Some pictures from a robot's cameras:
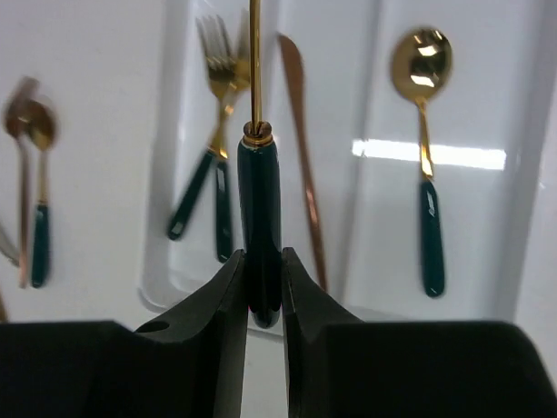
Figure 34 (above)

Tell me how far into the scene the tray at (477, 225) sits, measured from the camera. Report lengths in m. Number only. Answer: 0.246
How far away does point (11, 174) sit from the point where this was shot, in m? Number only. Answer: 0.375
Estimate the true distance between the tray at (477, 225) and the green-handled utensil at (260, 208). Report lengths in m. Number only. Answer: 0.194
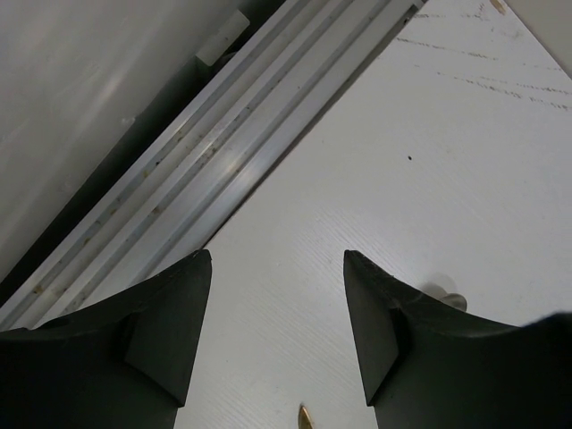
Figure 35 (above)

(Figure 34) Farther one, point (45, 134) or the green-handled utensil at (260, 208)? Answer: point (45, 134)
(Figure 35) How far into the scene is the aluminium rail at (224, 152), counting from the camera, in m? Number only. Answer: 0.352
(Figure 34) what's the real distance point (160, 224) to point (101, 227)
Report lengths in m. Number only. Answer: 0.086
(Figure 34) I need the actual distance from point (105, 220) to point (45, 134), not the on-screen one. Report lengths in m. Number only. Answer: 0.103
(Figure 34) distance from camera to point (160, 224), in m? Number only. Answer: 0.300
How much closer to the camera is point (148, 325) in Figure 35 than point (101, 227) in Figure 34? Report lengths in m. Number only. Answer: 0.262
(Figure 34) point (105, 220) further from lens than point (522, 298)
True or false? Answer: True
